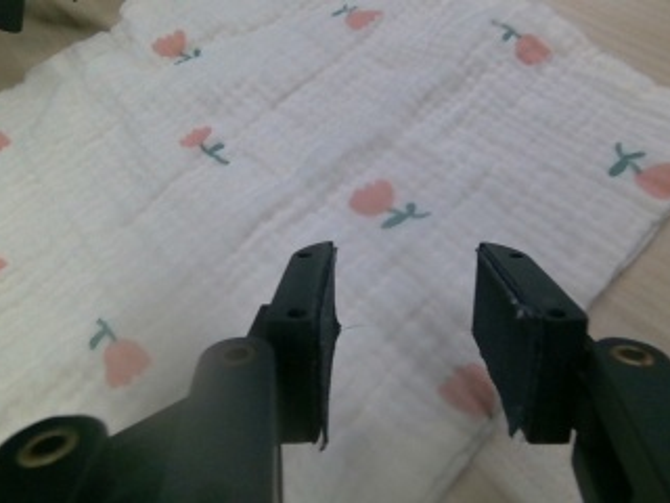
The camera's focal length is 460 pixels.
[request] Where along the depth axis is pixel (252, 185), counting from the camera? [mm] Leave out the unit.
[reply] 179
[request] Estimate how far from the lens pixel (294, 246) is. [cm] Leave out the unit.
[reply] 16.1
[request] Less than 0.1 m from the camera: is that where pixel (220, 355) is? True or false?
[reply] True
